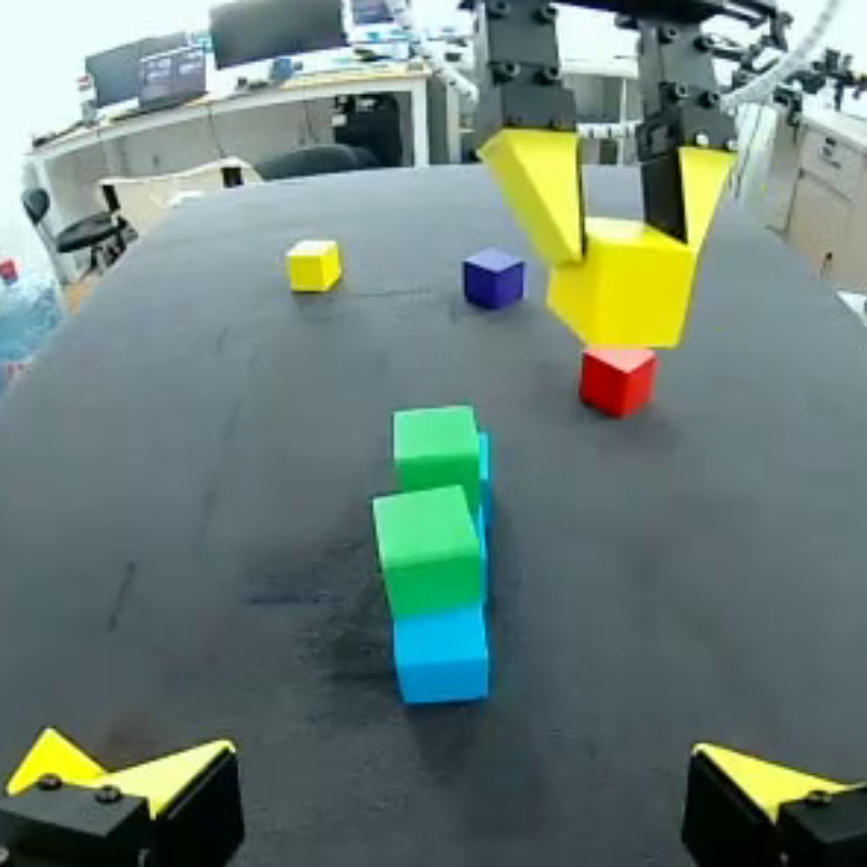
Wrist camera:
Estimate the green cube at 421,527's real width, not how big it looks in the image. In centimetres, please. around 3.1 centimetres
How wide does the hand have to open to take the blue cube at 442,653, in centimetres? around 2.9 centimetres
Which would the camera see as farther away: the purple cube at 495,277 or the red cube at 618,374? the purple cube
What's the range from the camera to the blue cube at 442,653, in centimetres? around 20.1 centimetres
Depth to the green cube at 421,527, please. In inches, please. around 7.8 inches
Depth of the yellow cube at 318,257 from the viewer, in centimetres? around 42.0 centimetres
